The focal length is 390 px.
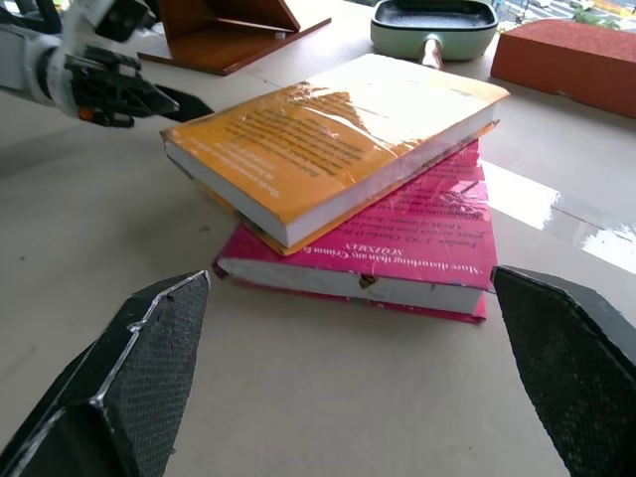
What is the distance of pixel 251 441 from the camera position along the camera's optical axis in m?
0.178

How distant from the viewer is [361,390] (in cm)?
19.7

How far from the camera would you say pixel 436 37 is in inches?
19.66

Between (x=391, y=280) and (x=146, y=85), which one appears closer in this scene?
(x=391, y=280)

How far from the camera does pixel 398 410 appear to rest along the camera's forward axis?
191 mm

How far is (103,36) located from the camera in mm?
305

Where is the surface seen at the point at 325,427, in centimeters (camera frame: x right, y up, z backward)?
(0.6, -8.9, -18.3)

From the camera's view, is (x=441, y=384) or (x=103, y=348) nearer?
(x=103, y=348)

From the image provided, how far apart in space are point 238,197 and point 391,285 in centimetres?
10.0

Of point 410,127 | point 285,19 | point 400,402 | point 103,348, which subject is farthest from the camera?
point 285,19

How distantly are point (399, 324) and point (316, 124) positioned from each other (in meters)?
0.145

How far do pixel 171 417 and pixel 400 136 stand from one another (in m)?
0.225

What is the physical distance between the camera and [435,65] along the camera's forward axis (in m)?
0.460

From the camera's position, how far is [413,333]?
22.4cm

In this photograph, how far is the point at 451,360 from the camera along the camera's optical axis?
21.2 cm

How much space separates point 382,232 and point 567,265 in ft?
0.460

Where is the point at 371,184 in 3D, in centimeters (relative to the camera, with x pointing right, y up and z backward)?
(3.5, 3.2, -23.3)

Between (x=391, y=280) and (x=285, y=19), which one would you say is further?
(x=285, y=19)

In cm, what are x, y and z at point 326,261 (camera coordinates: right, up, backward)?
(0.8, -1.3, -21.4)

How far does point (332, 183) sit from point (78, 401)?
0.594 ft

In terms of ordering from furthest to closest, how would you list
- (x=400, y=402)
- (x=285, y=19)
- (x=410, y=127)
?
(x=285, y=19)
(x=410, y=127)
(x=400, y=402)

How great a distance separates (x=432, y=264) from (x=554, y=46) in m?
0.389

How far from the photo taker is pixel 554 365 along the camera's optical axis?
73 millimetres
